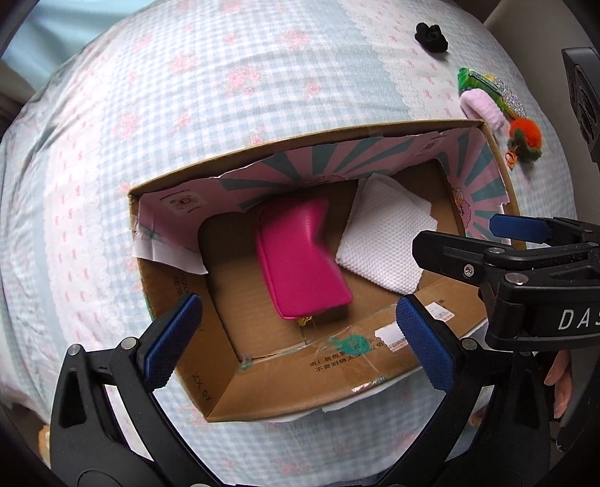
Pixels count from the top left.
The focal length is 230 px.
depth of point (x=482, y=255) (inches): 3
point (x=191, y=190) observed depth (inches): 6
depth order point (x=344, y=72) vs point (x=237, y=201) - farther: point (x=344, y=72)
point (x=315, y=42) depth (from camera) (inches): 10
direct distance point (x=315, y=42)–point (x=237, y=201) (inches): 10
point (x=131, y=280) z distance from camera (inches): 8
